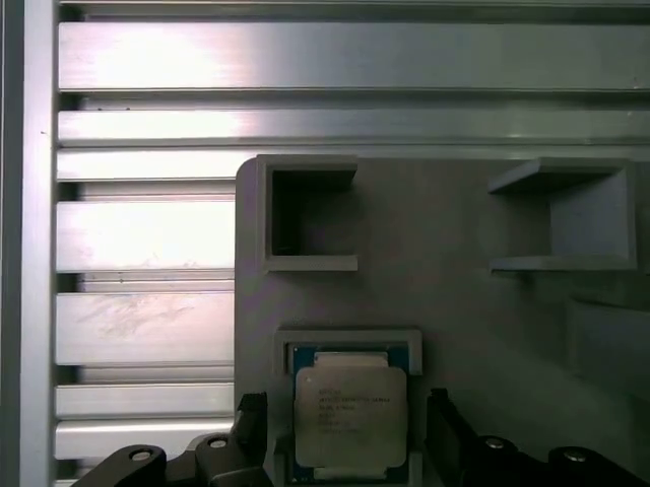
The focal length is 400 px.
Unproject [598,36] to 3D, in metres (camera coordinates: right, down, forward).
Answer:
(0.127, -0.098, 0.184)

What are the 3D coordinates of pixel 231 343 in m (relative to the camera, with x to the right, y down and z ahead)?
(-0.040, 0.041, 0.174)

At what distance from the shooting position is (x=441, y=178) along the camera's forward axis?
0.567 ft

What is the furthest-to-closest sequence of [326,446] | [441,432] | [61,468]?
[61,468], [326,446], [441,432]

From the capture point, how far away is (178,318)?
17.4 cm

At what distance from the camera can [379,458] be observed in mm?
153

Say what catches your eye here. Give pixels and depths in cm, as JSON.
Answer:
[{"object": "table", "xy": [143, 233], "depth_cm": 17.5}]

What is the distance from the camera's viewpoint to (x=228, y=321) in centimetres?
17.4

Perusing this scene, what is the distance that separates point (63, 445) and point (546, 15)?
288 millimetres

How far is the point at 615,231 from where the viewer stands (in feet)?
0.448

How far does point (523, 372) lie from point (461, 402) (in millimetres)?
30

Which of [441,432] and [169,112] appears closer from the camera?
[441,432]

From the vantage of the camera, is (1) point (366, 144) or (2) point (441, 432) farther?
(1) point (366, 144)

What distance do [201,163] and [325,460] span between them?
13.2 centimetres

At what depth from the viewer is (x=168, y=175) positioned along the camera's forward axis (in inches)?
6.97

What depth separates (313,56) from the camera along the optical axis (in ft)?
0.589

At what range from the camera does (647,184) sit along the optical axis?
0.574 ft

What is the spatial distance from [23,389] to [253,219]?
12.3 cm
